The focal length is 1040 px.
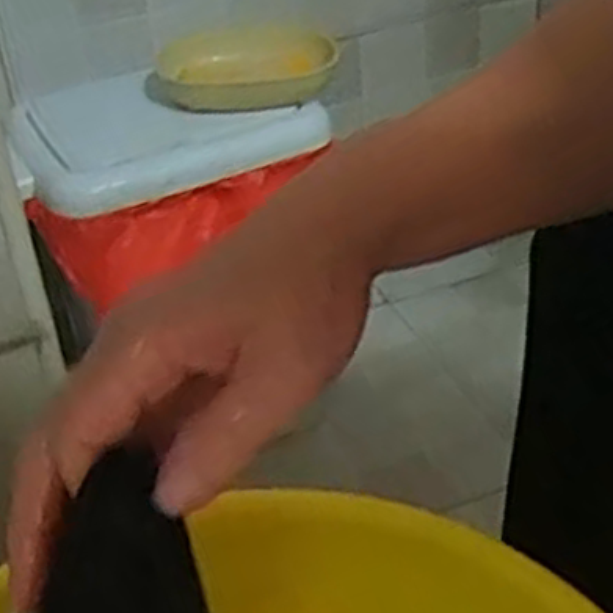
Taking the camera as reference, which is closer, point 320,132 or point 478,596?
point 478,596

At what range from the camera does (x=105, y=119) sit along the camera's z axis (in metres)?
0.887

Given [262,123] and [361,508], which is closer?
[361,508]

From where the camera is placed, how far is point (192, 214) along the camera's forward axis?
82.6cm

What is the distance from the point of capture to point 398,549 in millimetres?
521

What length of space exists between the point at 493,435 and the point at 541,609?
638mm

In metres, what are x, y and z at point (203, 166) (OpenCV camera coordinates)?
(-0.082, -0.111, 0.815)

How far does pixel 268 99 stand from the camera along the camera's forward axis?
85.7 centimetres

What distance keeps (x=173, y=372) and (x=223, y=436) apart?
0.95 inches

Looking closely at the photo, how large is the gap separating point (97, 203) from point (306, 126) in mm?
183

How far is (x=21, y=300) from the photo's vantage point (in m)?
0.694

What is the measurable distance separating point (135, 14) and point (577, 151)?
0.753 meters

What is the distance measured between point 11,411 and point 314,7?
0.593 m

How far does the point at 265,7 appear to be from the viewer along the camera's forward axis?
1.085m

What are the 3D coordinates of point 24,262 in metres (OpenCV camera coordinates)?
(-0.189, -0.029, 0.684)

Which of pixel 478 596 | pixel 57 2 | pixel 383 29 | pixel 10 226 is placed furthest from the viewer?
pixel 383 29

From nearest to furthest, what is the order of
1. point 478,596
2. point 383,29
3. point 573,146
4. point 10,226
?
1. point 573,146
2. point 478,596
3. point 10,226
4. point 383,29

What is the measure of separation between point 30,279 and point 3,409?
0.099 meters

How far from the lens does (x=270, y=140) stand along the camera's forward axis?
0.831 metres

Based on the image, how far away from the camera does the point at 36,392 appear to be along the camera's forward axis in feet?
2.384

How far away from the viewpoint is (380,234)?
359 mm

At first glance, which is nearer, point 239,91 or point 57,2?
point 239,91

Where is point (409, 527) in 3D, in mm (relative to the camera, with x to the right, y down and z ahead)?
(49, 106, 509)
